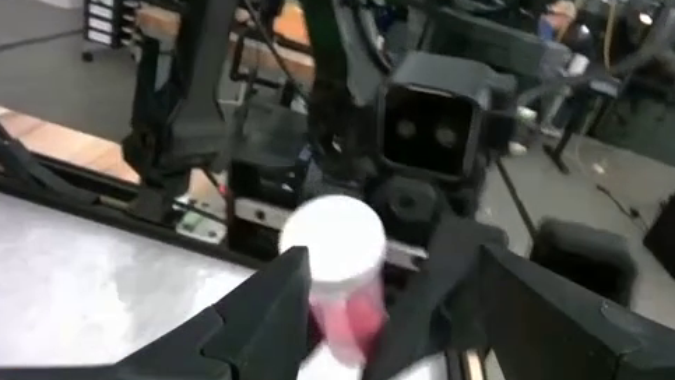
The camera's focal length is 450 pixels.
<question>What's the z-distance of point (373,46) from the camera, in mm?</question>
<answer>311 mm, roughly.</answer>
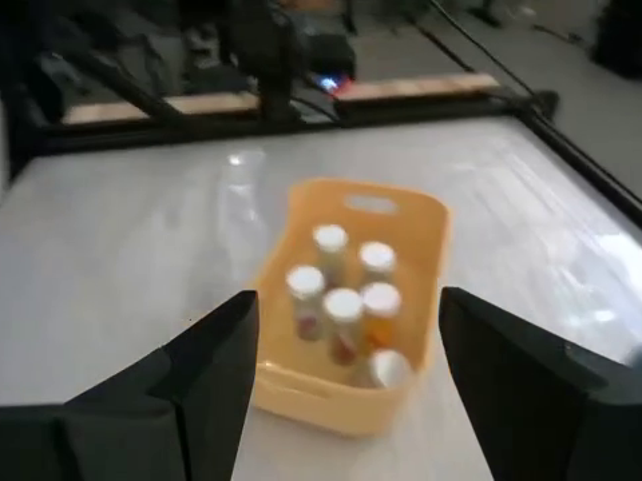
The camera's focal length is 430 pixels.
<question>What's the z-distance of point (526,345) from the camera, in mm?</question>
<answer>75 mm, roughly.</answer>
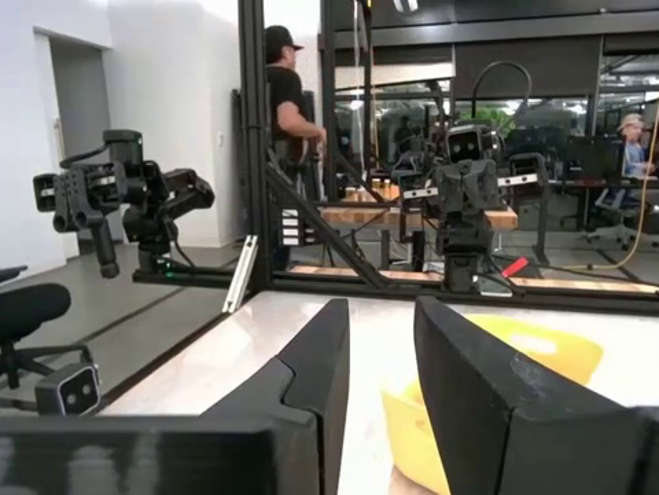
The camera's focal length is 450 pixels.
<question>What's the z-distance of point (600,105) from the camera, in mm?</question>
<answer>3778 mm, roughly.</answer>
